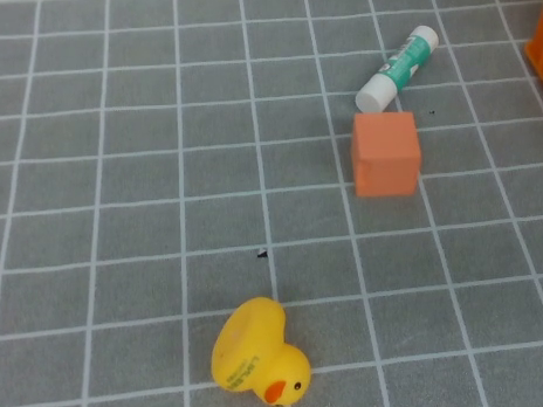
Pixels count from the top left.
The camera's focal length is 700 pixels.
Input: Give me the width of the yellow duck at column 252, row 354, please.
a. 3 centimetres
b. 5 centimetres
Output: b. 5 centimetres
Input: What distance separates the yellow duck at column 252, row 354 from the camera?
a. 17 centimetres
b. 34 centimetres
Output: b. 34 centimetres
